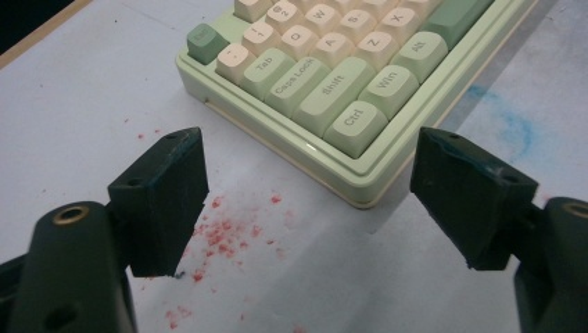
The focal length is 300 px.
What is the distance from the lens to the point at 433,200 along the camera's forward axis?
9.5cm

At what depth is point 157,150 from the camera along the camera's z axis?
8.9 centimetres

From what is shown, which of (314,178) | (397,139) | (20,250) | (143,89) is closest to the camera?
(397,139)

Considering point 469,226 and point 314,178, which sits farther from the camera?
point 314,178

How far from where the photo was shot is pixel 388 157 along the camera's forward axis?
121 millimetres

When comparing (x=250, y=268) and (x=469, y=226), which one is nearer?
(x=469, y=226)

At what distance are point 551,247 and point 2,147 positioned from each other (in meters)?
0.327

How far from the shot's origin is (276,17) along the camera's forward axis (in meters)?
0.162

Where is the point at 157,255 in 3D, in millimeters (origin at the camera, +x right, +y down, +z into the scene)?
(-35, 23, 76)

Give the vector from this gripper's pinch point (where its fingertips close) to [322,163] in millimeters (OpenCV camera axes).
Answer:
(7, 3, 18)

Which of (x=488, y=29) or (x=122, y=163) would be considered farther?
(x=122, y=163)

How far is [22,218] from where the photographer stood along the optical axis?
0.186 m

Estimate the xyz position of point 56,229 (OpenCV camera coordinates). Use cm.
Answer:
(-5.3, 1.4, 6.6)

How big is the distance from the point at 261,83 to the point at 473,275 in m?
0.120

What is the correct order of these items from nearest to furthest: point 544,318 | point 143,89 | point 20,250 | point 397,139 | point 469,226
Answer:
point 544,318, point 469,226, point 397,139, point 20,250, point 143,89

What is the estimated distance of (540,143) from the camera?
127mm

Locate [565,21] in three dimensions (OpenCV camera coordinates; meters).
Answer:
(0.138, -0.074, 0.153)

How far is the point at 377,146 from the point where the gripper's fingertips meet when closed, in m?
0.033

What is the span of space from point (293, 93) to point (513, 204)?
9.4 cm

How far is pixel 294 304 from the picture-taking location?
0.121m

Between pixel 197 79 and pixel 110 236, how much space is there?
12.1 cm

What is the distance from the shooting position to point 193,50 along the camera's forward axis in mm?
168

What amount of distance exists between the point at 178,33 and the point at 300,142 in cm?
18.0

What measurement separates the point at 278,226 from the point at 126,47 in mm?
222

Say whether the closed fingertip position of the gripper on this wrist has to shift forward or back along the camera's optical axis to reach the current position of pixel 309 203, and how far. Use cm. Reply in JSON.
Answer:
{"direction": "forward", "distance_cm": 3.4}

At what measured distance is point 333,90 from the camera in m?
0.132

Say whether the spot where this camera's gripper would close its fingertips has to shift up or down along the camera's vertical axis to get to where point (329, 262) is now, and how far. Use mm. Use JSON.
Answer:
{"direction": "down", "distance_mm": 45}
